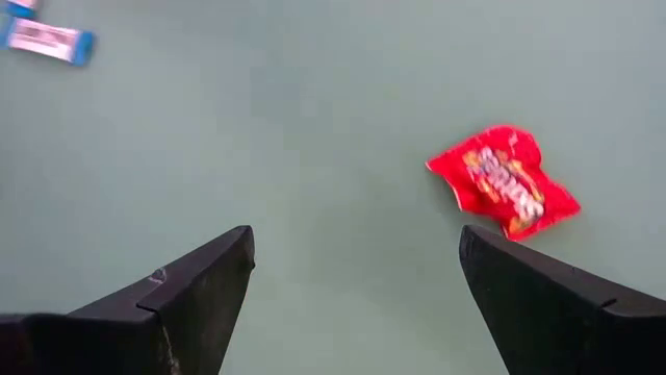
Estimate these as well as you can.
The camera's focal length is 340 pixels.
Q: distance camera the loose red packet at (505,195)
Answer in a sentence.
A: I'd estimate 22.3 centimeters.
Q: How far left/right must the TCP travel to sit in line with the loose red packet at (505,195)? Tell me briefly.
A: Should be 10.4 centimeters right.
